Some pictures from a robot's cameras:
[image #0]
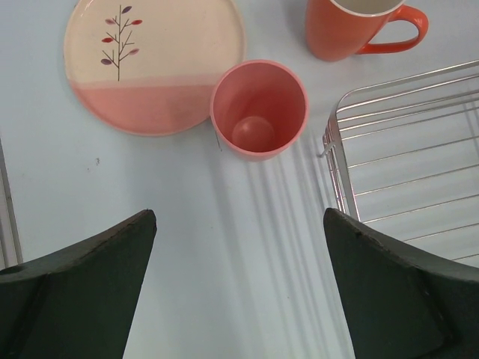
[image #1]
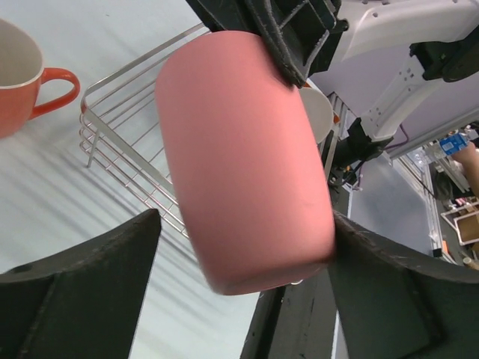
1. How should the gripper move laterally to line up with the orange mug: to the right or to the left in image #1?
left
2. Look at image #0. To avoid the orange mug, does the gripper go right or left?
left
